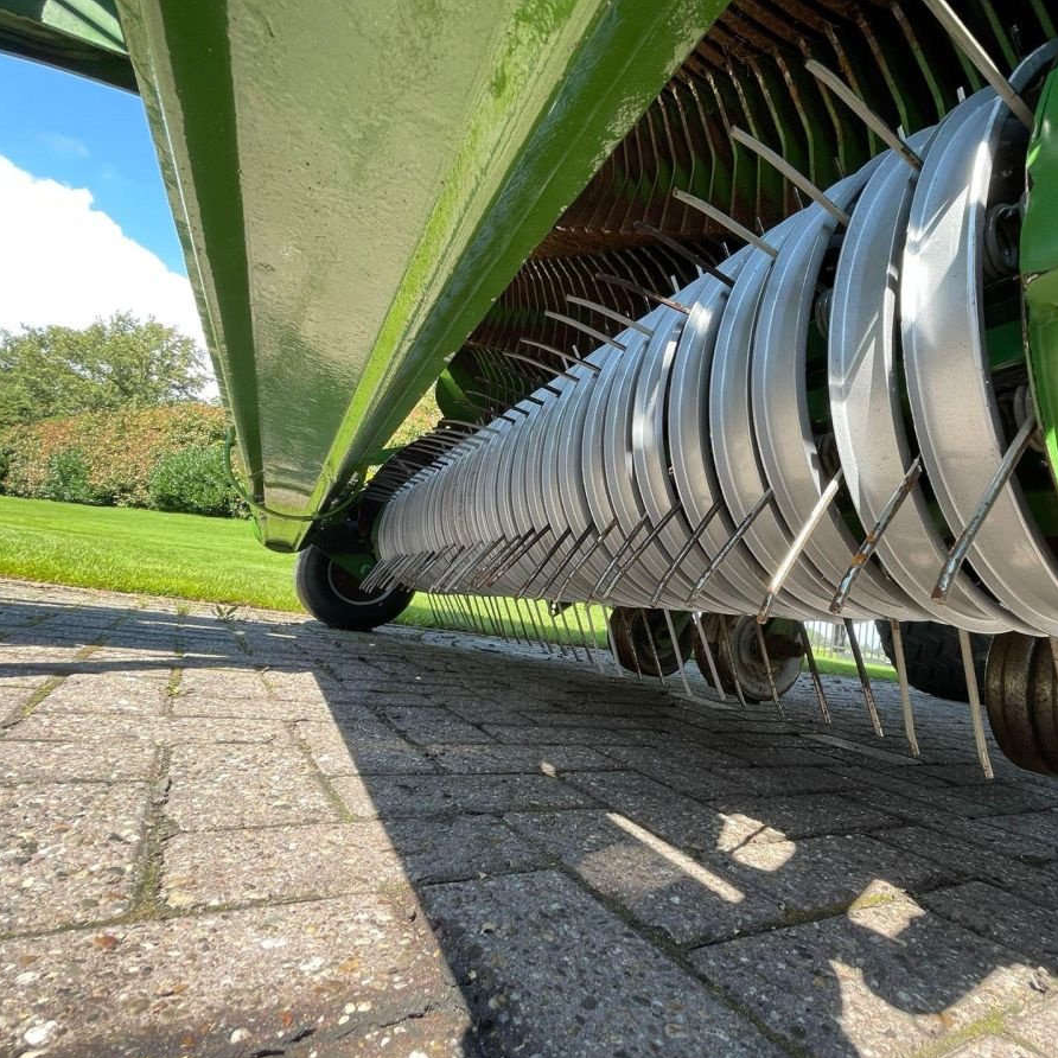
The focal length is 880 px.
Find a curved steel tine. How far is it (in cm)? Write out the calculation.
Location: (983, 509)
Endpoints: (935, 601), (1034, 414)
Size in the image = √((1034 − 935)² + (601 − 414)²) = 212 px
True size ≈ 13.8 cm
Distance from the camera = focal length × true size ÷ size in the image = 880 × 13.8 ÷ 212 = 57.3 cm
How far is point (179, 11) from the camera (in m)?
0.584
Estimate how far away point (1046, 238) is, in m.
0.539
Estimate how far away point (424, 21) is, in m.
0.576
